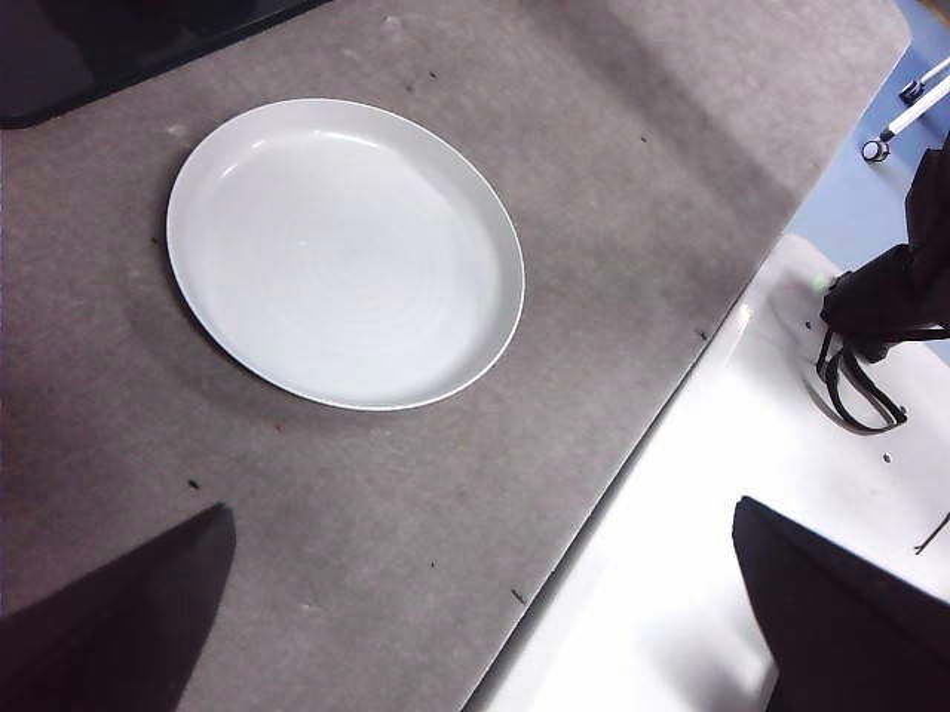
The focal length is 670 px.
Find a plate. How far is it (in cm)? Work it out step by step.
Location: (345, 252)
Edge pixels: (180, 171), (510, 336)
Span in the image = sqrt((510 - 180)^2 + (336 - 171)^2) = 369 px
Physical span: about 18.7 cm
Distance from the camera = focal length * physical span / span in the image = 670 * 18.7 / 369 = 34.0 cm
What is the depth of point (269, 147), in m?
0.368
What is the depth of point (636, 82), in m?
0.537
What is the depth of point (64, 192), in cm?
32.2
